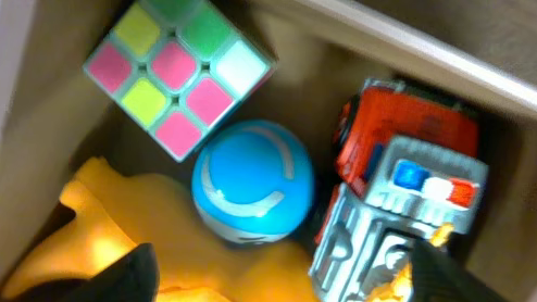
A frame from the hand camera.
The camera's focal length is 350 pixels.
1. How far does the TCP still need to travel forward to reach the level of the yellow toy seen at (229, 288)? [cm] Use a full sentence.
Projected onto the approach axis, the distance from the fingertips to the yellow toy seen at (229, 288) comes to 4.2 centimetres.
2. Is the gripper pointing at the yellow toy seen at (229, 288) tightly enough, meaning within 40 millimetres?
no
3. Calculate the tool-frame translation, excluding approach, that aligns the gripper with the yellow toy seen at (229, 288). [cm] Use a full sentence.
The sideways and vertical offset from the gripper's axis to the yellow toy seen at (229, 288) is 2.0 centimetres left and 5.7 centimetres down.
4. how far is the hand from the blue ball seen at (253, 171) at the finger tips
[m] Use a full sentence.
From the end effector fingertips to the blue ball seen at (253, 171) it is 0.059 metres.
